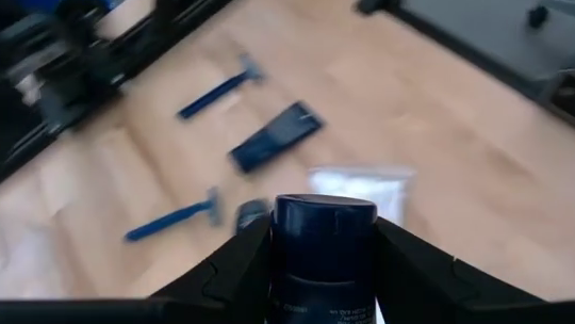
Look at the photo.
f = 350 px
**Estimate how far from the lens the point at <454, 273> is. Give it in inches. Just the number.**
2.7

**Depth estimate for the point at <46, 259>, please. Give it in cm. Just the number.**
39.9

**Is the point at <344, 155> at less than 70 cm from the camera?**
yes

